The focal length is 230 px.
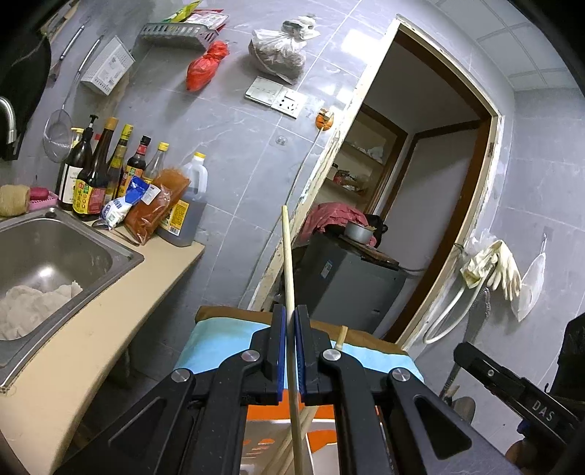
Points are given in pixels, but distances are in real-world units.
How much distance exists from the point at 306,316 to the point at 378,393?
0.054 meters

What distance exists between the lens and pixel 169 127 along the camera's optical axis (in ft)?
1.749

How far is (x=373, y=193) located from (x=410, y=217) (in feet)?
1.798

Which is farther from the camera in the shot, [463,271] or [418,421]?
[463,271]

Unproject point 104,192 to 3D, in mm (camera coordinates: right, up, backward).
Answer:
(-476, 160, -417)

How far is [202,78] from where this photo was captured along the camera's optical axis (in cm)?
44.8

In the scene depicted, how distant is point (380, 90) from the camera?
1.505 metres

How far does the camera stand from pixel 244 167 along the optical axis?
1.984ft

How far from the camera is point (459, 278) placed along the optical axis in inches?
30.38

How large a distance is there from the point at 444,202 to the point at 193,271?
1.414m

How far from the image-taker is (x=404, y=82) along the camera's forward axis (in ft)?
3.769

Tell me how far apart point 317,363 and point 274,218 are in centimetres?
60.6

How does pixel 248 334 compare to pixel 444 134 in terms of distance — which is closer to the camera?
pixel 248 334

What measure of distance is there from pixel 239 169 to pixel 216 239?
21.9cm

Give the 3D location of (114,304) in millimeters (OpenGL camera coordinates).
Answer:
(-265, -75, -260)

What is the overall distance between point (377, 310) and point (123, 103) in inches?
62.68

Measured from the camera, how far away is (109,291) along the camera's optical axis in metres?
0.275

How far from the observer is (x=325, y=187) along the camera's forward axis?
6.492ft

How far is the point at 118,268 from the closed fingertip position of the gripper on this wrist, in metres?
0.379

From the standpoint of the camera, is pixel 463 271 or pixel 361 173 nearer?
pixel 463 271

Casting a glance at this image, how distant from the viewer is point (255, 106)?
0.549 m

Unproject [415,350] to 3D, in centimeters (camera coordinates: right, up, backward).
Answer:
(60.9, -46.4, -89.1)

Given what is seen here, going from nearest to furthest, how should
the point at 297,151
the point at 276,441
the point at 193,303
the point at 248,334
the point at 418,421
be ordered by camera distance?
1. the point at 418,421
2. the point at 276,441
3. the point at 248,334
4. the point at 297,151
5. the point at 193,303

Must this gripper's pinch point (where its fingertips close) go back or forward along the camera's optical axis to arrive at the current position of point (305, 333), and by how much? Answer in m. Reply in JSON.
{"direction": "back", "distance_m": 0.036}

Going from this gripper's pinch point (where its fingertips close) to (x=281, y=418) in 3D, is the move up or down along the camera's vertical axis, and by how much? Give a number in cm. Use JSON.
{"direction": "down", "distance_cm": 6.7}

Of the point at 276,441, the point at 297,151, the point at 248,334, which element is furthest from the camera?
the point at 297,151

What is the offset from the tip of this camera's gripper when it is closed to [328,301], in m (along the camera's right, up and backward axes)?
(0.212, -0.215, -1.043)
